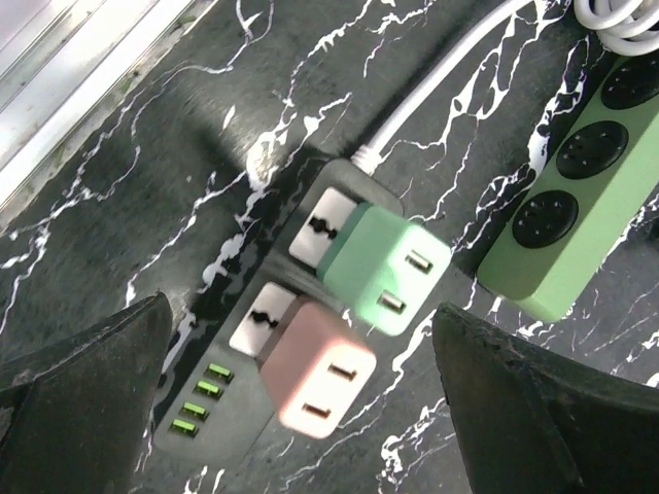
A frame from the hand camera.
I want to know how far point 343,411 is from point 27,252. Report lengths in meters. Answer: A string stretched from point 343,411 to point 27,252 would measure 0.149m.
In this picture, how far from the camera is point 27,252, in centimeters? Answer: The camera is separated from point 27,252 by 18.4cm.
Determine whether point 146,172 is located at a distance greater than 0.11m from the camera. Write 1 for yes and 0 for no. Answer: 1
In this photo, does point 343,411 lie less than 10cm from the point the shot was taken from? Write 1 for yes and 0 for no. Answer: 0
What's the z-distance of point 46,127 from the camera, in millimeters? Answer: Seen from the camera, point 46,127 lies at a depth of 174mm.
